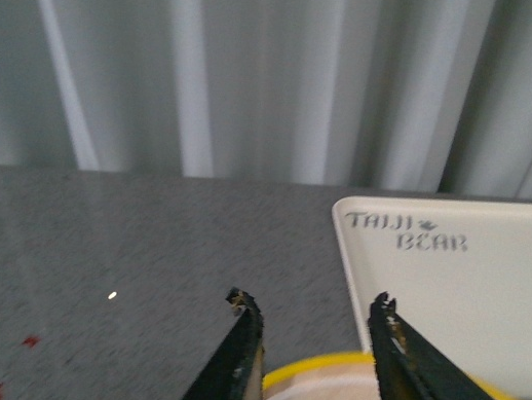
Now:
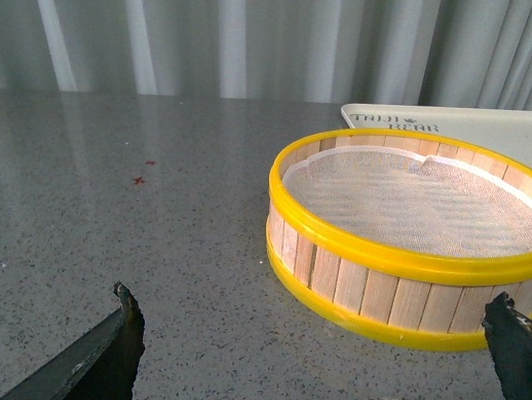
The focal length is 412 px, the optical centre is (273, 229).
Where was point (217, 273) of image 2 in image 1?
out of view
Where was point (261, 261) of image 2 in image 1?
out of view
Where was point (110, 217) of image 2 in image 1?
out of view
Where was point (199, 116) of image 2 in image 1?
[140, 218]
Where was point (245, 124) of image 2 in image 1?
[197, 238]
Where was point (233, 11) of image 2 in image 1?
[187, 75]
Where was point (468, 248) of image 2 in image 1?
out of view
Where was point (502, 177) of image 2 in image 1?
out of view
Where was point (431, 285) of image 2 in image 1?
out of view
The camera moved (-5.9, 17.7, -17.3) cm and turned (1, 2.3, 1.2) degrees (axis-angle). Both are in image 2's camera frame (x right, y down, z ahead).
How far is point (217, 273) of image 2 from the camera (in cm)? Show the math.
In image 1: out of view, so can't triangulate
Depth ≈ 30.7 cm
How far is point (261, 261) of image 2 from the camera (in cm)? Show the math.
In image 1: out of view, so can't triangulate
Depth ≈ 32.1 cm
